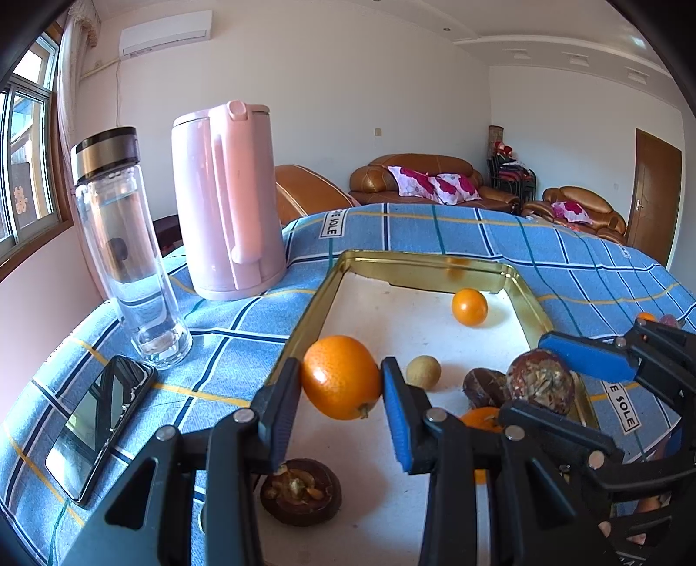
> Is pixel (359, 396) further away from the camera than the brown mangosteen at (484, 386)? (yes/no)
no
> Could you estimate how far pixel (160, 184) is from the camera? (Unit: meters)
1.665m
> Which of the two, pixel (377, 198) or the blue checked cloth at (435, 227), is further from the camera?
pixel (377, 198)
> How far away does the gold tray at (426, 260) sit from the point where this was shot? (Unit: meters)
0.277m
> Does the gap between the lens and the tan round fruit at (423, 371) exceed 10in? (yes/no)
no
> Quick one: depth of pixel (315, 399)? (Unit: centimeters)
10.5cm
